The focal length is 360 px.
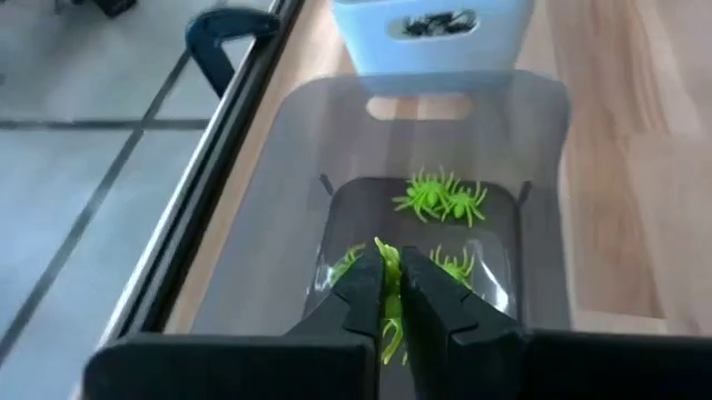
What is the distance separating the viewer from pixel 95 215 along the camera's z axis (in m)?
1.57

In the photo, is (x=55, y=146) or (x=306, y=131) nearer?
(x=306, y=131)

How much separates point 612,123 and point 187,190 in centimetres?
30.1

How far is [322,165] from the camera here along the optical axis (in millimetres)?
236

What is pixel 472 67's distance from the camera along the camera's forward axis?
0.26 meters

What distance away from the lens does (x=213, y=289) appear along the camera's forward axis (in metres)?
0.15

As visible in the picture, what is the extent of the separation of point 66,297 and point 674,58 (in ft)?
5.90

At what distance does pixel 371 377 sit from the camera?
0.117 ft

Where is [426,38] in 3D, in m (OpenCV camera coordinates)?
(0.047, -0.113, 0.245)

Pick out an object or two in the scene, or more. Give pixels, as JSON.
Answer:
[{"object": "lime-green spider", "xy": [388, 270]}]

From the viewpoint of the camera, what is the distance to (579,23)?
29.6 cm

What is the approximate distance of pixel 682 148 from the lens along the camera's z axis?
0.722 feet

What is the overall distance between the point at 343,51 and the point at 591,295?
0.28m

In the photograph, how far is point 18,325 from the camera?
1.34 metres

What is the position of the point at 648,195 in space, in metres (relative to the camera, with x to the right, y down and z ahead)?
(0.170, -0.005, 0.209)

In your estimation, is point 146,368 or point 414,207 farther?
point 414,207

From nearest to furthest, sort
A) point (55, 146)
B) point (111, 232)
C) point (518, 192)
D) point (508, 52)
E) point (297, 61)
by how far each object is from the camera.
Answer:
1. point (518, 192)
2. point (508, 52)
3. point (297, 61)
4. point (111, 232)
5. point (55, 146)

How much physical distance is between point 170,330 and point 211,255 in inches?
2.09
